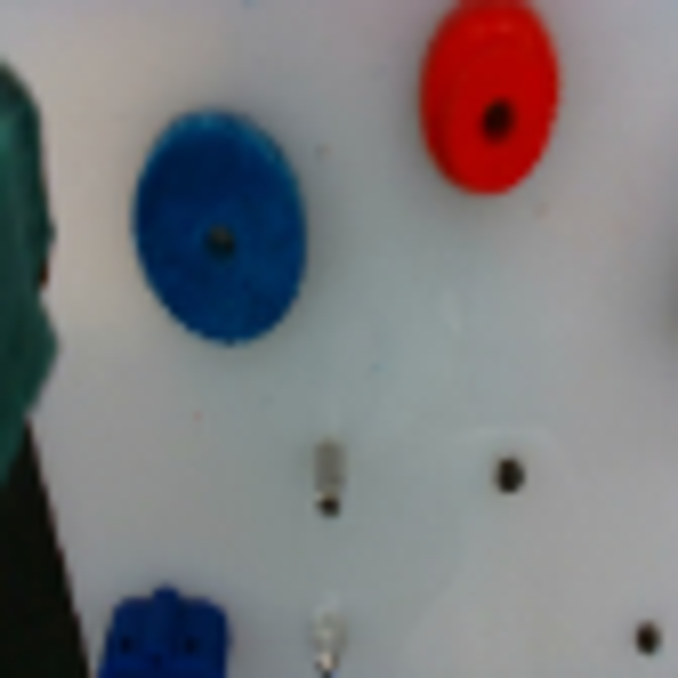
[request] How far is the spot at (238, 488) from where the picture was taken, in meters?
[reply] It's roughly 0.395 m from the lens.
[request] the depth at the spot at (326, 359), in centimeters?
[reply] The camera is 35.8 cm from the spot at (326, 359).
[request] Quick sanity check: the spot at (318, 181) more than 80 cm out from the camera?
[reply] No.
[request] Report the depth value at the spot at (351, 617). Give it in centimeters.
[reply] Its depth is about 43.9 cm.
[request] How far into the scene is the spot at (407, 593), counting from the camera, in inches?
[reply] 16.8 in from the camera.
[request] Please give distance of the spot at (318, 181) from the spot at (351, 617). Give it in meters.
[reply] About 0.321 m apart.
